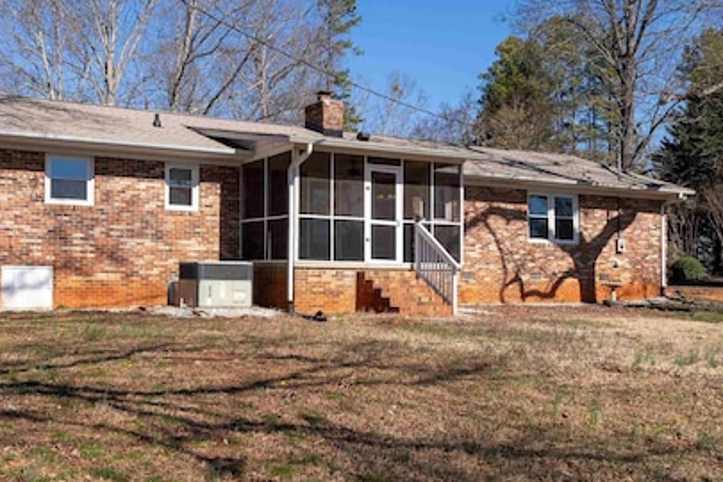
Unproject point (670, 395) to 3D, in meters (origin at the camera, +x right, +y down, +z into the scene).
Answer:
(2.76, 1.39, 7.54)

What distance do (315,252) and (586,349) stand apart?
18.5 feet

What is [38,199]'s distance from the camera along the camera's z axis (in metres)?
13.5

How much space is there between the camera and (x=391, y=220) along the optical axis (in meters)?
15.6

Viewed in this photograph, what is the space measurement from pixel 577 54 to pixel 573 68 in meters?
10.6

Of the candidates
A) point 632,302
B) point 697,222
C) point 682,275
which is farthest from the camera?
point 697,222

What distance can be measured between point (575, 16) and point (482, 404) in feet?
85.8

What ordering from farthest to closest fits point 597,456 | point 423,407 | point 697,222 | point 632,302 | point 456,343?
point 697,222
point 632,302
point 456,343
point 423,407
point 597,456

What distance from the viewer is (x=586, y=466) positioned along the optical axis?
5440 millimetres

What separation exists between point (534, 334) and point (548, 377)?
365 centimetres

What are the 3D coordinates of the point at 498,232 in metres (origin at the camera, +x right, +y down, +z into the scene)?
(3.13, -0.18, 19.13)

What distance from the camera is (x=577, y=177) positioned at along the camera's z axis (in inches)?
791

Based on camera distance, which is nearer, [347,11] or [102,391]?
[102,391]

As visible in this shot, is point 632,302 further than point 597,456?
Yes

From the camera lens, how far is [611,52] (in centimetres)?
3119

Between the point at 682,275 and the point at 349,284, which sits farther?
the point at 682,275

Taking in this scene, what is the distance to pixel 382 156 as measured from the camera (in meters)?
15.3

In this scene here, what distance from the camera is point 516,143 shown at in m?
37.5

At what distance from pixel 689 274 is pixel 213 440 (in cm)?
2770

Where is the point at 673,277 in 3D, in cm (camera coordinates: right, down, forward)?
(1157, 137, 3134)

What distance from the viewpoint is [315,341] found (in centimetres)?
980

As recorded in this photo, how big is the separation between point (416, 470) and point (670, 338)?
814 cm

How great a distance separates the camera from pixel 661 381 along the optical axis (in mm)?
8186
